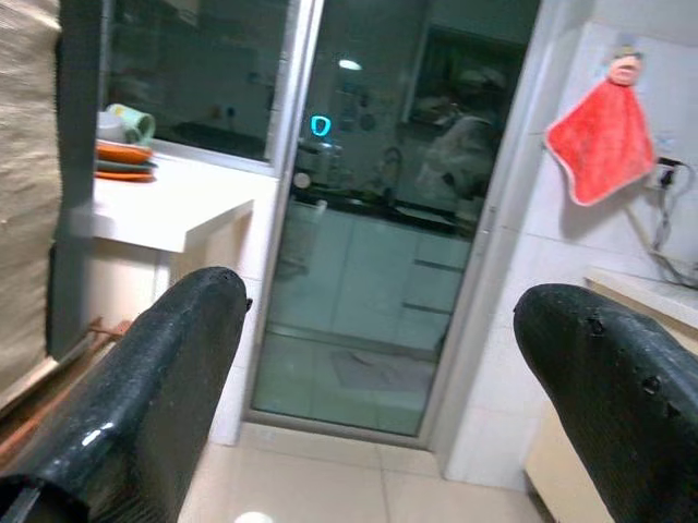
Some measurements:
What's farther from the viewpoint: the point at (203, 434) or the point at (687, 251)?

the point at (687, 251)

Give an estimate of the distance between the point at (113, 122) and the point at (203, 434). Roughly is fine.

0.92 m

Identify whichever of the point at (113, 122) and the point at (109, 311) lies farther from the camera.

the point at (113, 122)

